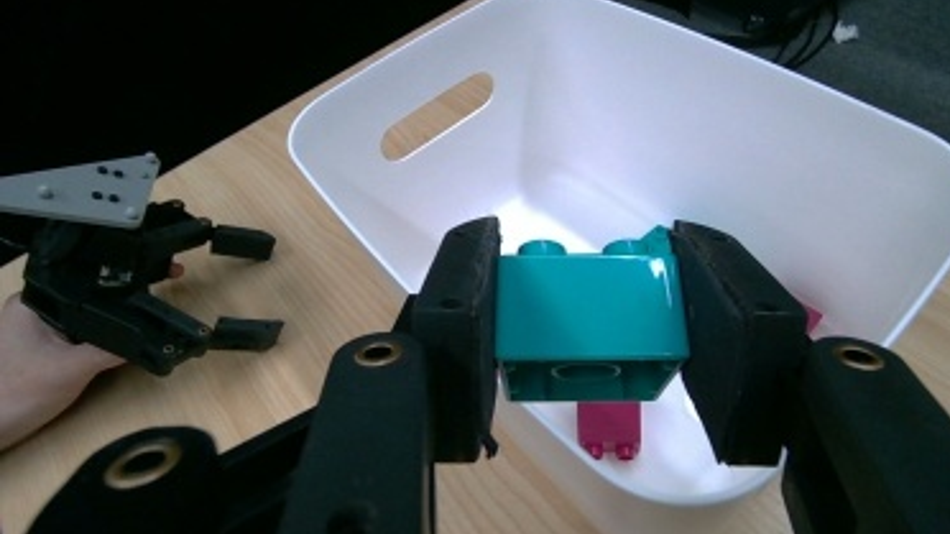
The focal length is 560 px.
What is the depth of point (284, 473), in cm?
6.6
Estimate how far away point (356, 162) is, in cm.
30.8
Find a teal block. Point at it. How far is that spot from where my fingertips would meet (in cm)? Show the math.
Where the fingertips would meet: pixel (584, 280), depth ~ 11.2 cm
Teal block: pixel (591, 338), depth ~ 9.4 cm
Ahead = object depth - fingertip depth = 9.4 - 11.2 = -1.8 cm
Right of the fingertips ~ 0.0 cm
Down from the fingertips ~ 0.9 cm
Total distance = sqrt(ahead**2 + right**2 + down**2) = sqrt((-1.8)**2 + 0.0**2 + 0.9**2) = 2.0 cm
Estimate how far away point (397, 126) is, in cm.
49.4
